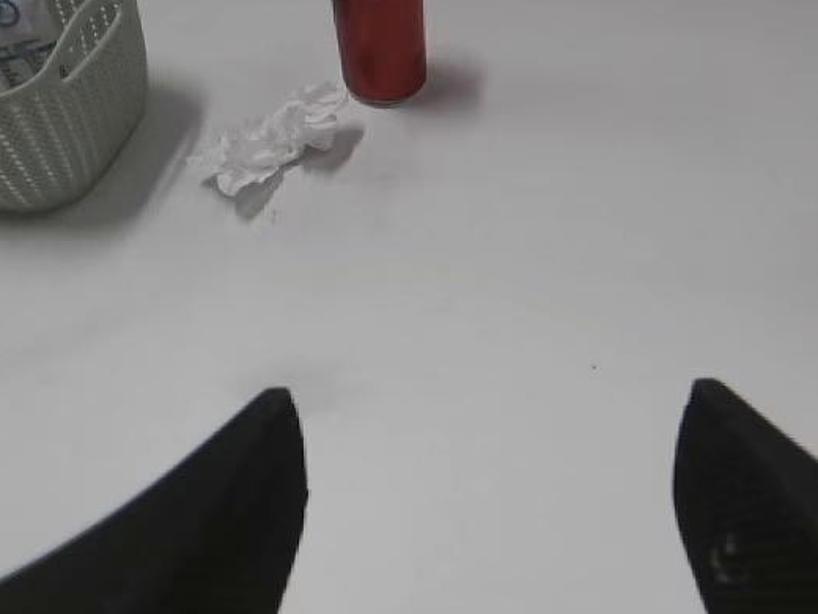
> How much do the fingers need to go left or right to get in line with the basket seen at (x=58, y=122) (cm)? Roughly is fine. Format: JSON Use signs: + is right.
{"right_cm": -21}
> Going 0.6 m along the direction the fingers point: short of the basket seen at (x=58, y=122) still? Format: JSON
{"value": false}
